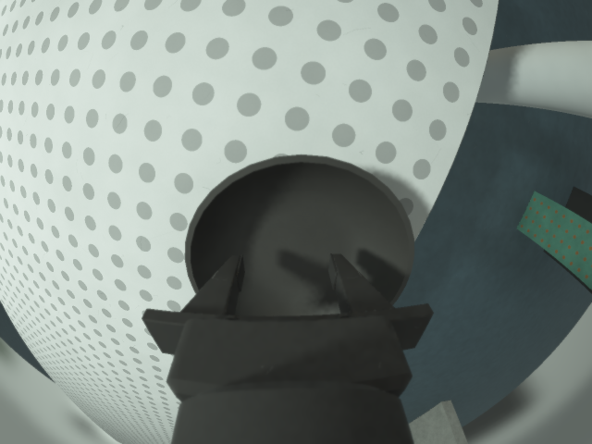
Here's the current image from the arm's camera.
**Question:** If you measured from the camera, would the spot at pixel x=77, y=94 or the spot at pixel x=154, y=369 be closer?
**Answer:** the spot at pixel x=77, y=94

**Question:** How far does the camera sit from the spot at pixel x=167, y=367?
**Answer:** about 0.203 m

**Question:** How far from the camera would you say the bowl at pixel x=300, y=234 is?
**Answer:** about 0.133 m

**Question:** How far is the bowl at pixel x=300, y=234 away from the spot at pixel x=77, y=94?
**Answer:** about 0.168 m

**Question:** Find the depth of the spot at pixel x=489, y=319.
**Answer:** about 1.111 m

